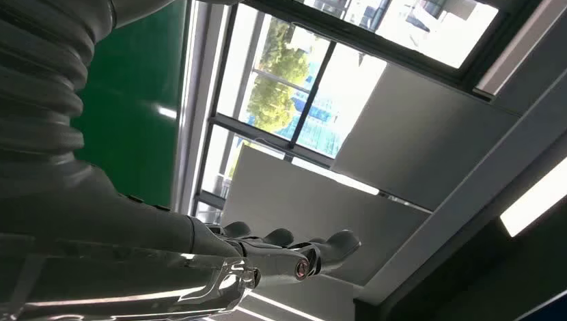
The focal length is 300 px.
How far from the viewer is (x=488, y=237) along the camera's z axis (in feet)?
8.182

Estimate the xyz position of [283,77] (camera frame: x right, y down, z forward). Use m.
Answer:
(0.003, -0.776, 2.760)

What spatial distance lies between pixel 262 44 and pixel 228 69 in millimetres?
432

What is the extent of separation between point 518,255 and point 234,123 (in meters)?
2.810

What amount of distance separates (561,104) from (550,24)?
22.82 inches

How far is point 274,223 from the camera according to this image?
11.146 feet

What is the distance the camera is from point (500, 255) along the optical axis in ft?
8.340

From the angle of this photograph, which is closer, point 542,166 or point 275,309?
point 542,166

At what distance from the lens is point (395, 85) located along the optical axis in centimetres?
239.6

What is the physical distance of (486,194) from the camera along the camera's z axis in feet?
8.013

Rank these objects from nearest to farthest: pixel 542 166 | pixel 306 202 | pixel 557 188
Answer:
pixel 557 188, pixel 542 166, pixel 306 202

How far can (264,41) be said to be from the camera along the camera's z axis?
263.8 cm

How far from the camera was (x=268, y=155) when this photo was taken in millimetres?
2929

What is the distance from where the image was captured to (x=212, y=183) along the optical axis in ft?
11.816

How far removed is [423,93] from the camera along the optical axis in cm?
237.7

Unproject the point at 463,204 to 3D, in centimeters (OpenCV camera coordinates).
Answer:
(156.3, 38.3, 254.5)

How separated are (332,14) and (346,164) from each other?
131.4cm

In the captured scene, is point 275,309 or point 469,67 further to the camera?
point 275,309

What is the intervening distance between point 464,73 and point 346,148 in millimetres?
1104

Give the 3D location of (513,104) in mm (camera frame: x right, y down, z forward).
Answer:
(1767, -428, 2257)

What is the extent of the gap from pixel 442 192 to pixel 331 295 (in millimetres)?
1835

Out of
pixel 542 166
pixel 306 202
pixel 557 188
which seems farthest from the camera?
pixel 306 202

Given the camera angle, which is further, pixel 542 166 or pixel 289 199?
pixel 289 199
